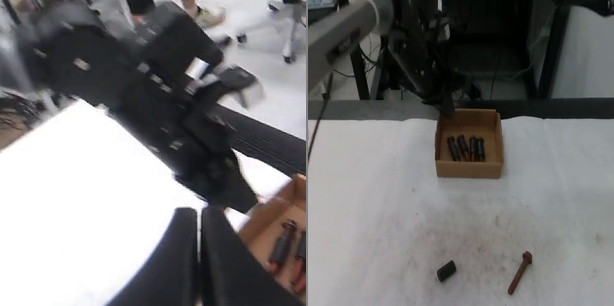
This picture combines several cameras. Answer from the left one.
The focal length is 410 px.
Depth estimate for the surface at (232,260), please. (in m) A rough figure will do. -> about 0.09 m
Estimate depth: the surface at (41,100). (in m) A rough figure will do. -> about 2.19 m
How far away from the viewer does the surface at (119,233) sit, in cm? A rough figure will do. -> about 61 cm
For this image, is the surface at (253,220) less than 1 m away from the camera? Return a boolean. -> true
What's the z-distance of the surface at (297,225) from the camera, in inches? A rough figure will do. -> about 20 in
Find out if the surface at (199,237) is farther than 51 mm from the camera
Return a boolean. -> true
